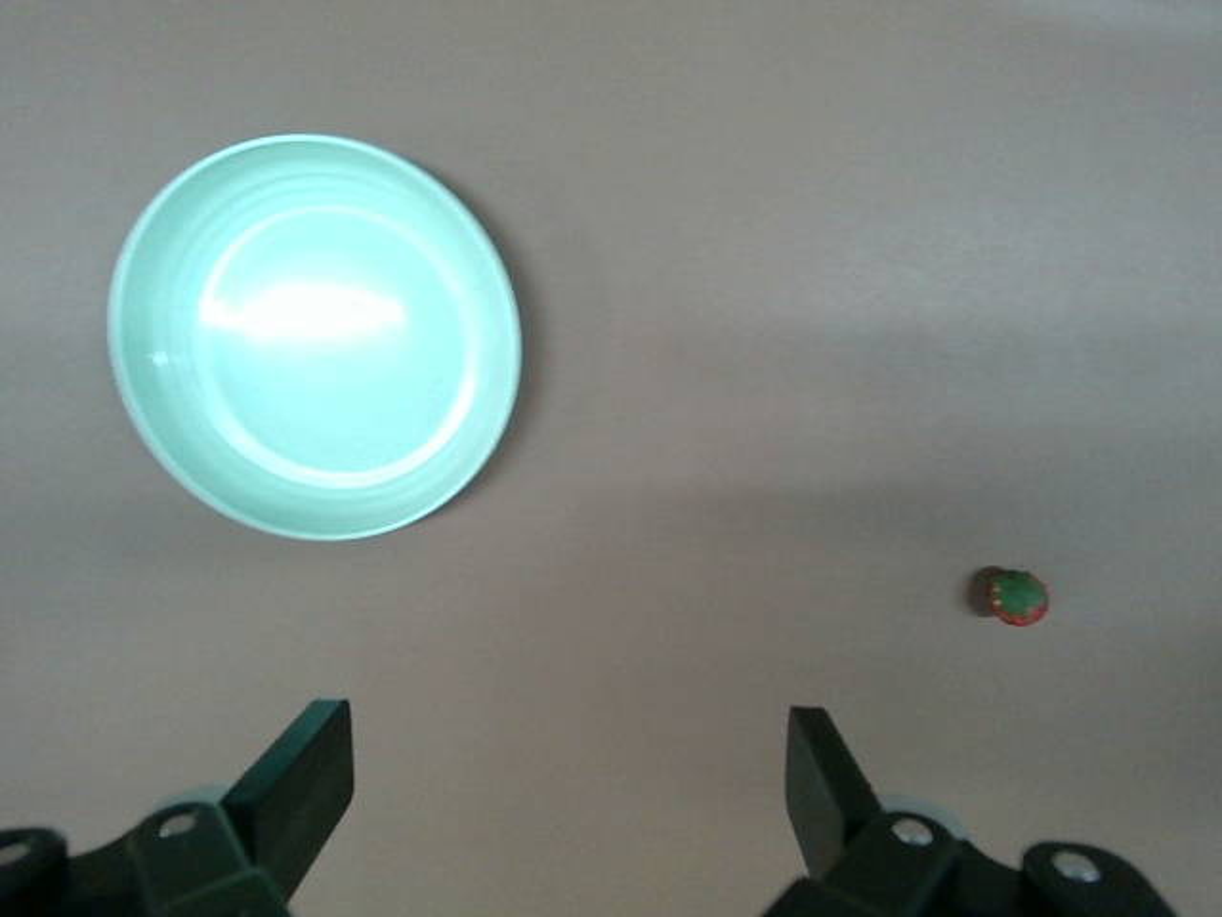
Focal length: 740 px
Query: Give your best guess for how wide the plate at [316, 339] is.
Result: Approximately 20.0 cm.
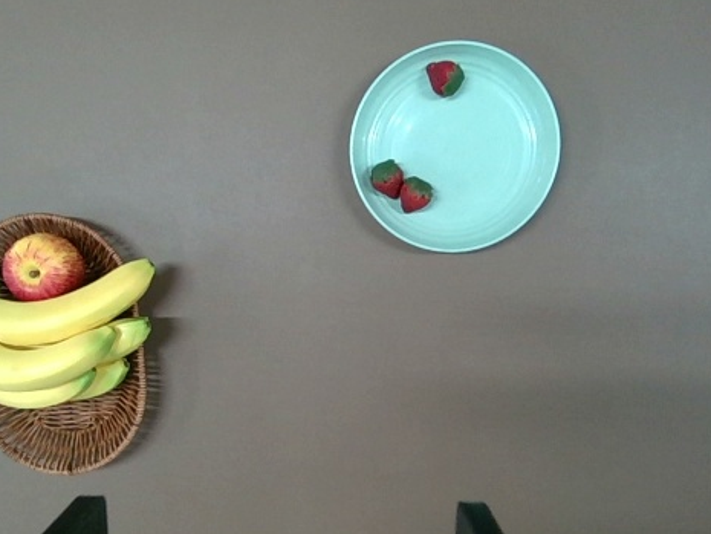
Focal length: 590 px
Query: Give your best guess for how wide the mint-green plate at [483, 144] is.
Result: Approximately 19.8 cm.
